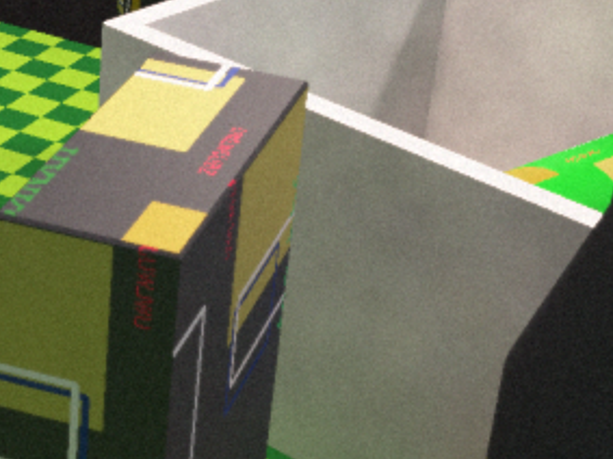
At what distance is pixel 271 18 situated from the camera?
0.595 meters

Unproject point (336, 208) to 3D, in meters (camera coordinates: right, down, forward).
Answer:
(0.009, -0.006, 0.502)

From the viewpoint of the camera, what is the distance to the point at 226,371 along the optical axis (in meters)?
0.369

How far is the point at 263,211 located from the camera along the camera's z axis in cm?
37.0

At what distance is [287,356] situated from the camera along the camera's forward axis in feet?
1.754

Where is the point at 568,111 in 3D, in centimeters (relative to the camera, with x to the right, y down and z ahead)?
(10.2, -4.6, 66.9)

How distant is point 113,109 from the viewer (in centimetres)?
36.3

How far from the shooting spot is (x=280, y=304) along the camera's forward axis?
0.412 metres

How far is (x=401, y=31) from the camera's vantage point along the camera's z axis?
26.35 inches

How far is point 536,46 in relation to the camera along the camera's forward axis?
66.9cm

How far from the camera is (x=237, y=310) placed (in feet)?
1.203
